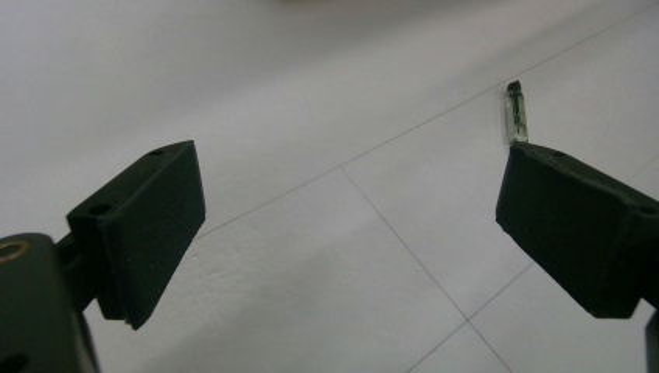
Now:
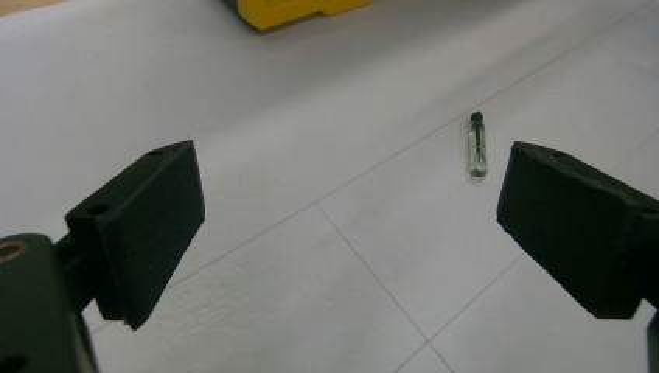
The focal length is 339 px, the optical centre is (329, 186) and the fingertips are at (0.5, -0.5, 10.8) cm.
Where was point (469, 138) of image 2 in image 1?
[506, 108]
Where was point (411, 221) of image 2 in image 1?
[445, 191]
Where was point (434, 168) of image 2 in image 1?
[469, 137]
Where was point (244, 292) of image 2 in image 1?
[261, 258]
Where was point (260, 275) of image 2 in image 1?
[278, 240]
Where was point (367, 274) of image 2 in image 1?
[398, 244]
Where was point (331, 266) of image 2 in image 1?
[358, 234]
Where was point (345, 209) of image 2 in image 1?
[373, 174]
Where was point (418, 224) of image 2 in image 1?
[453, 194]
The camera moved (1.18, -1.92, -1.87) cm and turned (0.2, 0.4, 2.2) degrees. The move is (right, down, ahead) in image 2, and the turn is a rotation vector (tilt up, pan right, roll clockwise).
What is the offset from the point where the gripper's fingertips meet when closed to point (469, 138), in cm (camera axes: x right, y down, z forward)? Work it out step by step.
In image 1: (506, 108)
Lens distortion: small
Corrected for the turn = (506, 108) rotated by (-0.2, -0.4, -2.2) degrees = (500, 103)
Disparity in y = 103 - 138 = -35 px
Pixels from centre = 103 - 186 = -83 px
Depth = (focal length * move down - pixels from centre * move ahead) / disparity = (339 * (-1.92) - (-83) * (-1.87)) / (-35) = (-650.88 - 155.21) / (-35) = -806.09 / (-35) = 23.0 cm
Right of the camera = (x - centre x) * depth / focal length = (469 - 329) * 23.0 / 339 = 9.5 cm
Down from the camera = (y - centre y) * depth / focal length = (138 - 186) * 23.0 / 339 = -3.3 cm
Offset = (right, down, depth) - fingertips = (9.5, -3.3, 23.0) - (0.5, -0.5, 10.8) = (9.0, -2.8, 12.2) cm
Between the fingers? no
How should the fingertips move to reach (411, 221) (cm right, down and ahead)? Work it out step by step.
In image 1: (445, 191)
Lens distortion: small
Corrected for the turn = (445, 191) rotated by (-0.2, -0.4, -2.2) degrees = (442, 188)
Disparity in y = 188 - 221 = -33 px
Pixels from centre = 188 - 186 = 2 px
Depth = (focal length * move down - pixels from centre * move ahead) / disparity = (339 * (-1.92) - 2 * (-1.87)) / (-33) = (-650.88 - (-3.74)) / (-33) = -647.14 / (-33) = 19.6 cm
Right of the camera = (x - centre x) * depth / focal length = (411 - 329) * 19.6 / 339 = 4.7 cm
Down from the camera = (y - centre y) * depth / focal length = (221 - 186) * 19.6 / 339 = 2.0 cm
Offset = (right, down, depth) - fingertips = (4.7, 2.0, 19.6) - (0.5, -0.5, 10.8) = (4.2, 2.5, 8.8) cm
Between the fingers? no
